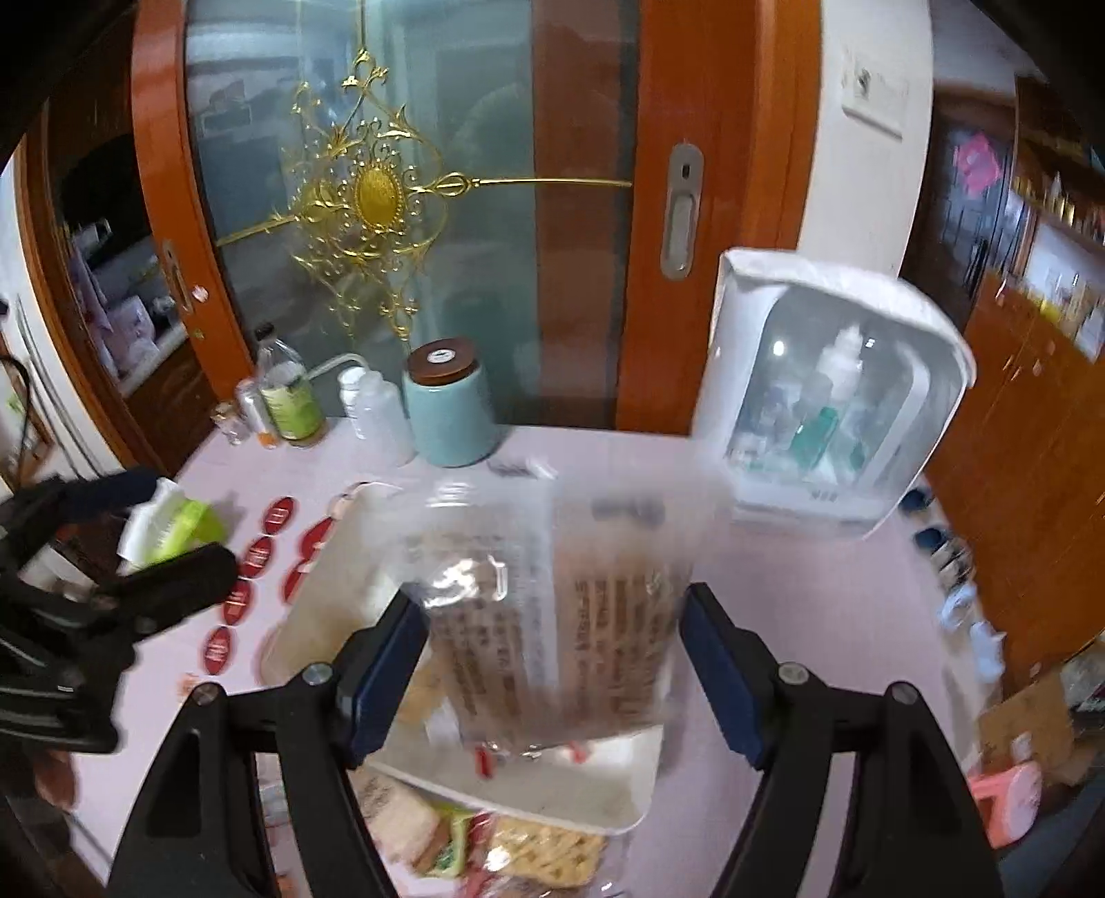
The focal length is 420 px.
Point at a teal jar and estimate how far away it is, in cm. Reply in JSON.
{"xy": [447, 391], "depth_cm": 45.3}
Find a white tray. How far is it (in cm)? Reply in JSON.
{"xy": [604, 793], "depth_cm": 27.1}
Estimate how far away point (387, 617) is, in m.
0.095
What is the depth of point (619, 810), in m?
0.258
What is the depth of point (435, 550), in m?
0.105
